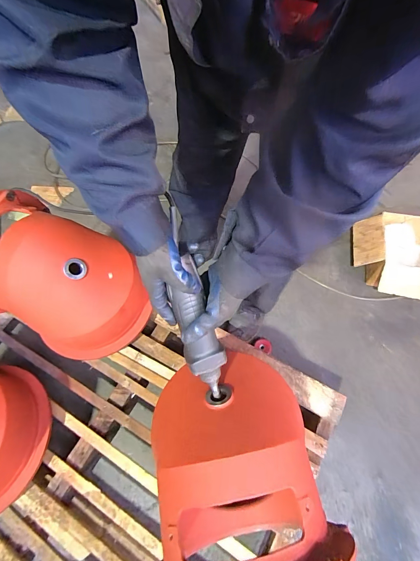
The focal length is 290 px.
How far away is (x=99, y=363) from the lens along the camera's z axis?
0.85 meters

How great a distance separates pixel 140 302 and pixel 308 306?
0.59 m

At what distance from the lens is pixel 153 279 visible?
1.340 feet

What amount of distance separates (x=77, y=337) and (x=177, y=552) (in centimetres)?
51.1

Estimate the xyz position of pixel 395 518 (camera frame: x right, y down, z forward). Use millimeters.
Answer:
(484, 620, 761)

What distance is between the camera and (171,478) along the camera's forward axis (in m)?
0.47

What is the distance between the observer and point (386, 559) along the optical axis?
72.5 cm

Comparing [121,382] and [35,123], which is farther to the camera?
[121,382]

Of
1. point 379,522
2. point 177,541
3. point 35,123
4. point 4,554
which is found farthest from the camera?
point 379,522

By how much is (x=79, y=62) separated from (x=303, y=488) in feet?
2.03

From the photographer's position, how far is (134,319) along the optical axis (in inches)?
32.68

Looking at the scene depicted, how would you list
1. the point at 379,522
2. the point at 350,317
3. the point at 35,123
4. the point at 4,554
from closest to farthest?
the point at 35,123 < the point at 4,554 < the point at 379,522 < the point at 350,317

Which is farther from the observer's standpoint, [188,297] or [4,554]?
[4,554]

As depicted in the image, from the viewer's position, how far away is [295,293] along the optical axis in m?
1.05

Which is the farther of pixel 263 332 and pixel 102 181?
pixel 263 332

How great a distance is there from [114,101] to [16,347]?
2.901 feet

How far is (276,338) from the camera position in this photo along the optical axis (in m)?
0.99

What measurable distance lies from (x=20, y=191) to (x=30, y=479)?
0.71 meters

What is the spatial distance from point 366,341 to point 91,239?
912 mm

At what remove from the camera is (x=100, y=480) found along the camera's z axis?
2.754 ft

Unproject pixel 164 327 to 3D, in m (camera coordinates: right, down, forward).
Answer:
(-0.140, 0.146, 0.902)

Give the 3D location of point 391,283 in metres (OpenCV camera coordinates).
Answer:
(0.620, 0.011, 0.985)

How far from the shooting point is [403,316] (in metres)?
1.03
